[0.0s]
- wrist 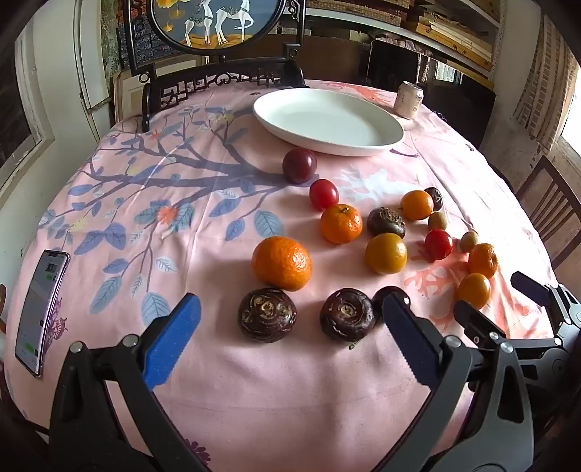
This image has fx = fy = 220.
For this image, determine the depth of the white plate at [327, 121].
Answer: 0.364 meters
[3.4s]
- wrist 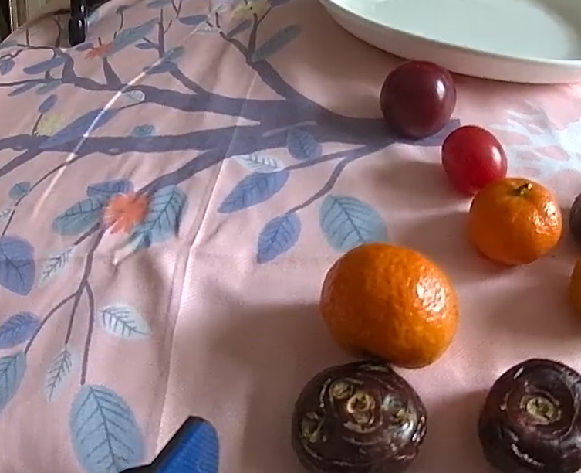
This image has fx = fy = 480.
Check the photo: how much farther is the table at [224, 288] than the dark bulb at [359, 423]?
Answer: 0.062 meters
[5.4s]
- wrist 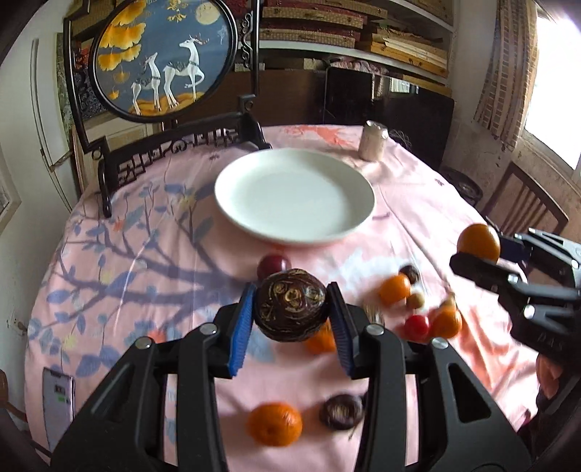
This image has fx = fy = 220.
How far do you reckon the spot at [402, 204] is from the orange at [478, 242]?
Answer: 0.294 meters
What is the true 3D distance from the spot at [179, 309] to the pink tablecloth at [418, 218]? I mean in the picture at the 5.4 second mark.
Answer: 0.400 meters
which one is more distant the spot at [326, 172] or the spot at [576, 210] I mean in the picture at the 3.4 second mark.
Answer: the spot at [326, 172]
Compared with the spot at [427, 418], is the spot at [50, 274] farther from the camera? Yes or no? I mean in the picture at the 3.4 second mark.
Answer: yes
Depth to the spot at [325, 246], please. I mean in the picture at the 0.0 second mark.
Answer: 0.203 meters
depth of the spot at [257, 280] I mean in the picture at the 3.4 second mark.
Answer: 0.189 meters
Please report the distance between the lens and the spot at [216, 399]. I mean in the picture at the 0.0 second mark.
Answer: 0.114 meters
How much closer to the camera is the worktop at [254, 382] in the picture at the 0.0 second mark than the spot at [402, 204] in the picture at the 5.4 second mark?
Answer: 0.257 meters
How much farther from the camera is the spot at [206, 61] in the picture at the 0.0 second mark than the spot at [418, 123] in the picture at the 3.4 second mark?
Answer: 0.647 meters
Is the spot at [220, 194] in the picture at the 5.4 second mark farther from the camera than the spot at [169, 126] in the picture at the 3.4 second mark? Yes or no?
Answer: yes
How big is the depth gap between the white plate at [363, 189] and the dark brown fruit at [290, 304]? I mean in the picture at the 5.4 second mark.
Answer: 0.263 meters
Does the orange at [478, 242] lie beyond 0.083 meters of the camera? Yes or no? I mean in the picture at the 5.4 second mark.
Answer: yes
